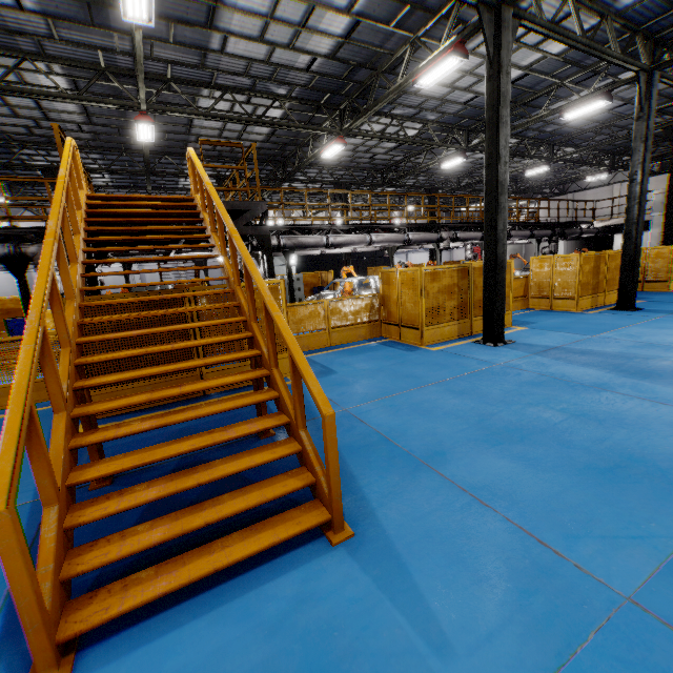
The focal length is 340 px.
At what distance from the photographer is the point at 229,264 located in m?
5.62

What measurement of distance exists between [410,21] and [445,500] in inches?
491

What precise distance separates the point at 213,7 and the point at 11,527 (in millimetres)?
11627

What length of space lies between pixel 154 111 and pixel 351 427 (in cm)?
1264

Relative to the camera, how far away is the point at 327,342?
1057 cm

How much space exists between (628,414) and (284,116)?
1628 cm

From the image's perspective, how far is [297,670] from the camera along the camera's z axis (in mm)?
2074

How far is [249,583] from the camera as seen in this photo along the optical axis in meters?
2.69

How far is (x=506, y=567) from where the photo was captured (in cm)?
265

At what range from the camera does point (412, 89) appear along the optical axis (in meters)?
13.6

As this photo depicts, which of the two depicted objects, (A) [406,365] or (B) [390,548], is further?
(A) [406,365]

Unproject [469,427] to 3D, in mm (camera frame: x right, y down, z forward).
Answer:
(1929, 1319, 4879)

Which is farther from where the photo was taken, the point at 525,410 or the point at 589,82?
the point at 589,82

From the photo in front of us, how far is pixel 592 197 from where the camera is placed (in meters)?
32.6

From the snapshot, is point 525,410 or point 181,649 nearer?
point 181,649

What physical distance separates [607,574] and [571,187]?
41.9 meters

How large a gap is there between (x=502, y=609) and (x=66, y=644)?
3001mm

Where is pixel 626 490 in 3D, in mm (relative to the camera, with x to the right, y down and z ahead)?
(2912, 1549, 3383)

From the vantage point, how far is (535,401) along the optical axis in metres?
5.58

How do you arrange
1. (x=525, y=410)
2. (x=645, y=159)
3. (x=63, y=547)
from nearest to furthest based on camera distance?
(x=63, y=547) → (x=525, y=410) → (x=645, y=159)

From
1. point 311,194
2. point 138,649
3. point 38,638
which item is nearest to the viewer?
point 38,638

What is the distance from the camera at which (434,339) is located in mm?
9969

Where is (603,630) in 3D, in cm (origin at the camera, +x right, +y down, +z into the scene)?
(171, 189, 216)
